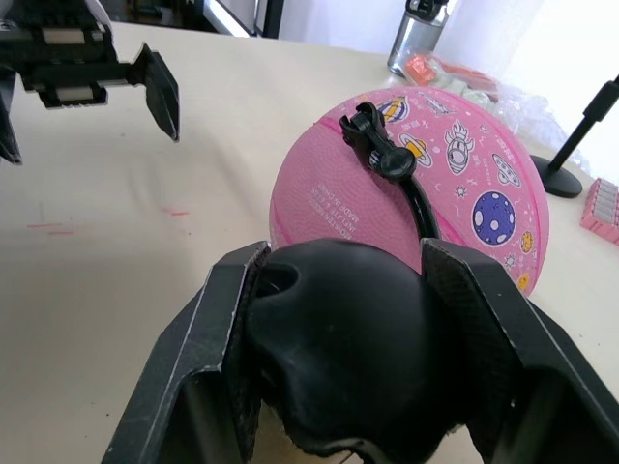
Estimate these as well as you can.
Operator: Roughly how much farther back than the surface at (477, 178) is the surface at (199, 237)? Give it in millimeters.
Robot: ~134 millimetres
Operator: dist the surface at (288, 325) to the surface at (99, 98)? Give it in millimeters.
Robot: ~260 millimetres
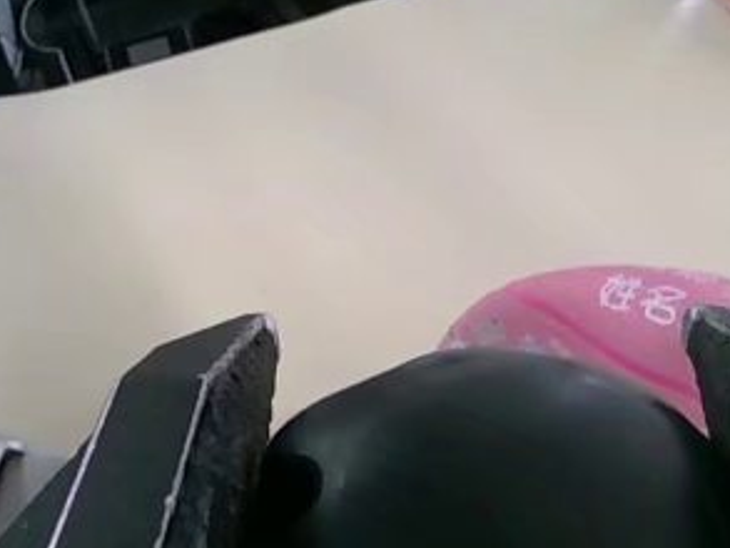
Operator: dist the surface at (135, 399) to the surface at (419, 417)? Give it in millimeters.
Robot: ~23 millimetres
